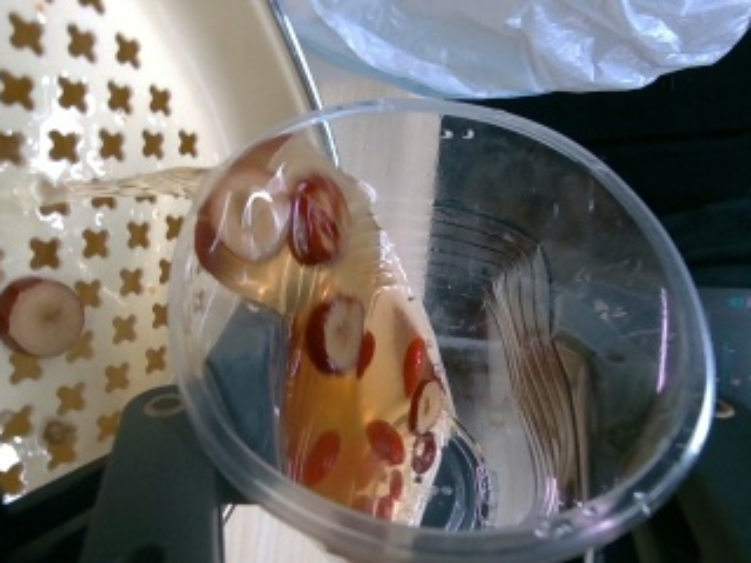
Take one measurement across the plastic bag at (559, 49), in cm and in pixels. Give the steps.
Physical size ≈ 19.2 cm
Opposite edges: (310, 49), (731, 49)
Size in pixels = 731 - 310 = 421 px
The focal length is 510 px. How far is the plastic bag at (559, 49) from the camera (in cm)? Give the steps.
Distance = focal length × physical size / size in pixels = 510 × 19.2 / 421 = 23.3 cm
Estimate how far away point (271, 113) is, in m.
0.139
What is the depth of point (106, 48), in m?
0.111
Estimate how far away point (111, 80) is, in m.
0.112
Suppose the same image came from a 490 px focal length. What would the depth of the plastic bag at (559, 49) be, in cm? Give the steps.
Distance = focal length × physical size / size in pixels = 490 × 19.2 / 421 = 22.3 cm
